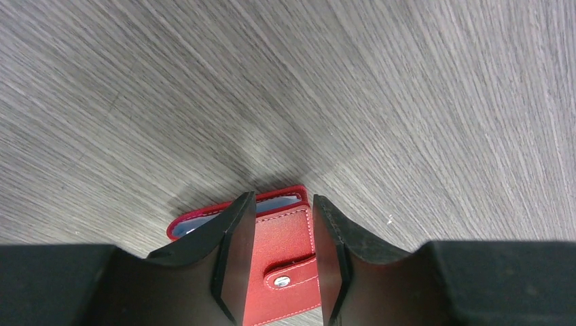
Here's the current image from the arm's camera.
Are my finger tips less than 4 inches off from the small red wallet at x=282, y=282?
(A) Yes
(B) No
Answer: (A)
